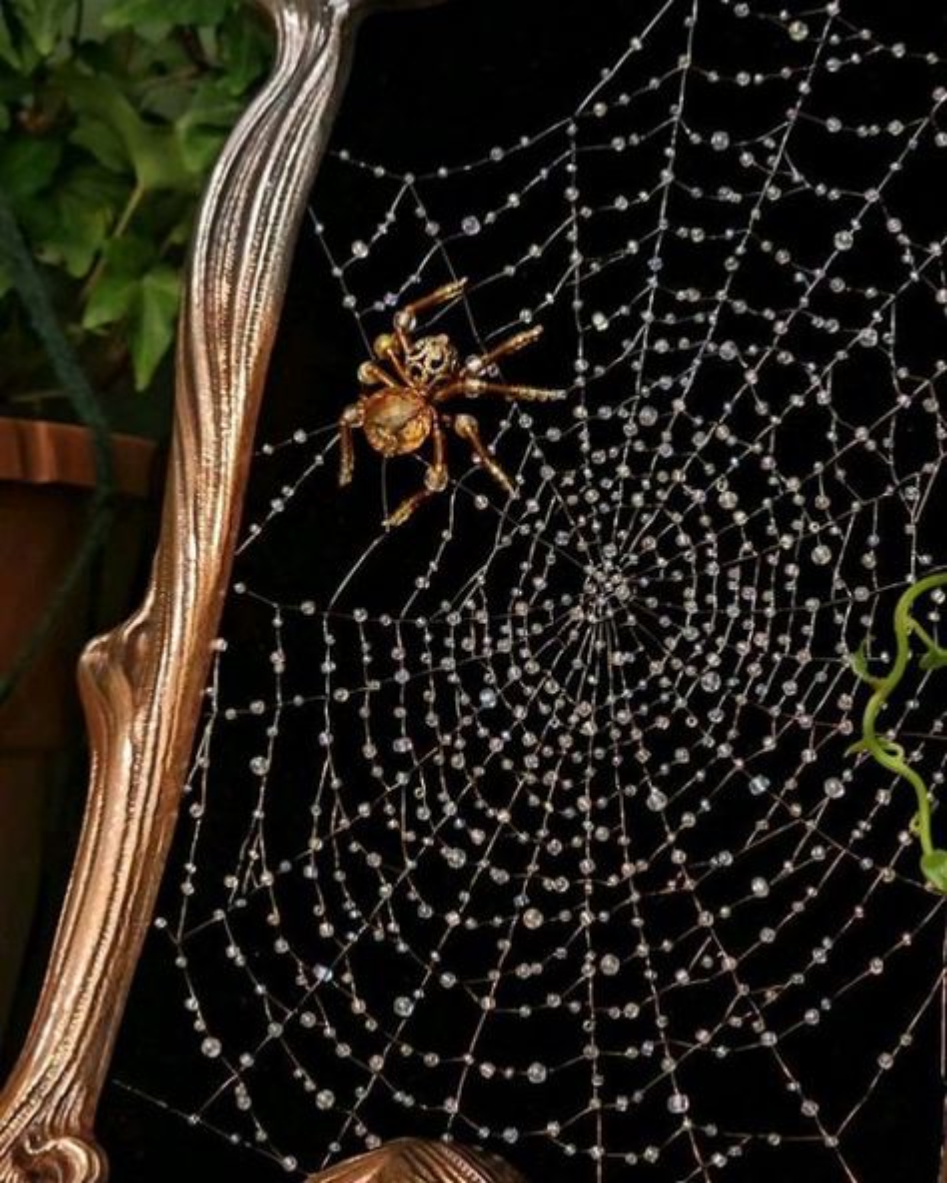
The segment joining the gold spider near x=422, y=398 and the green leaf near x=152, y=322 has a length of 143 millimeters.
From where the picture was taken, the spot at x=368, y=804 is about 568 millimeters away.
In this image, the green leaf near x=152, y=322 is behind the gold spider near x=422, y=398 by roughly 124 millimeters.
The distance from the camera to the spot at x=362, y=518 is 577 millimeters.
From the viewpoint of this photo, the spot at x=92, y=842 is 577 millimeters away.
